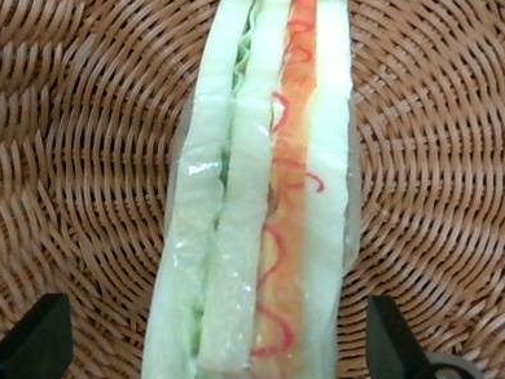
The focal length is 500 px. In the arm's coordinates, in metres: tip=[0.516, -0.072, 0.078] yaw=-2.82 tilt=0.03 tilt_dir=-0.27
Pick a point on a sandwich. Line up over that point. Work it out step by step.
Sandwich: at (257, 215)
Going straight down, the gripper lands at: (222, 303)
Gap right in the image: about 0.012 m
Gap up in the image: about 0.037 m
Image right, in the arm's axes = (cos(yaw), sin(yaw)) = (cos(-2.82), sin(-2.82)) = (-0.949, -0.316)
Image up, in the arm's axes = (-sin(yaw), cos(yaw)) = (0.316, -0.949)
Move = gap right * image right + gap up * image up = 0.012 * (-0.949, -0.316) + 0.037 * (0.316, -0.949) = (0.000, -0.039) m
Target = tip + move = (0.516, -0.072) + (0.000, -0.039) = (0.516, -0.111) m
Length of the move = sqrt(0.000^2 + (-0.039)^2) = 0.039 m
Lined up already (within 0.02 m)? 0.039 >= 0.02, so no
